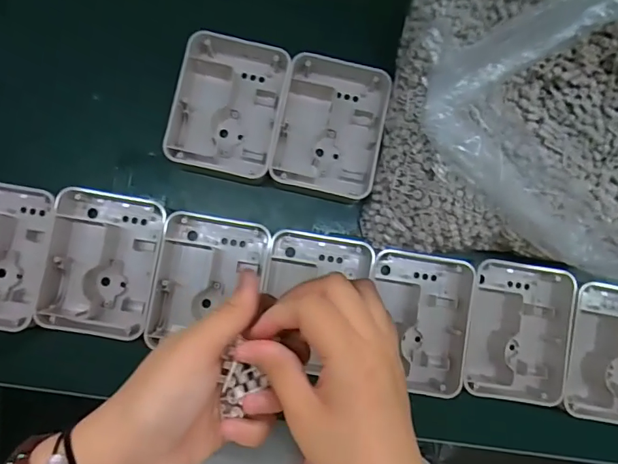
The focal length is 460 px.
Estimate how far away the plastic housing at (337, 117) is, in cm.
45.4
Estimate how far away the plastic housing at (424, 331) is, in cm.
45.0
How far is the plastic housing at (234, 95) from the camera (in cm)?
45.1
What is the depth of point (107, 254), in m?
0.416
